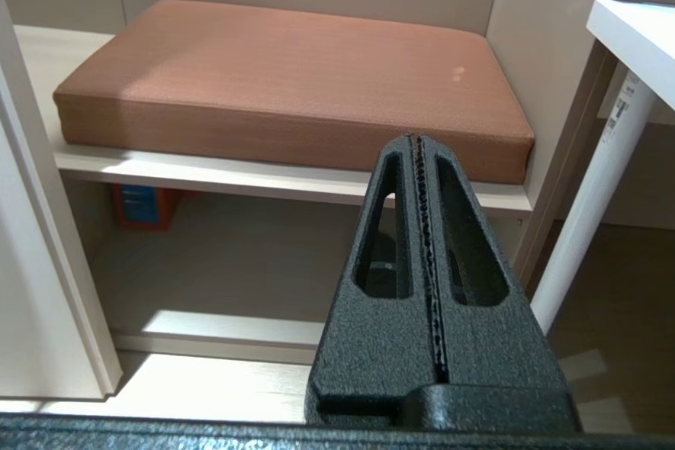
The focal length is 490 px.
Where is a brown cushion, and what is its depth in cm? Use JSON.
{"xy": [289, 75], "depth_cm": 76.1}
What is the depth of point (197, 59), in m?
0.77
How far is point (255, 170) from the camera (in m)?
0.71
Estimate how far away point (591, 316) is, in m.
1.07
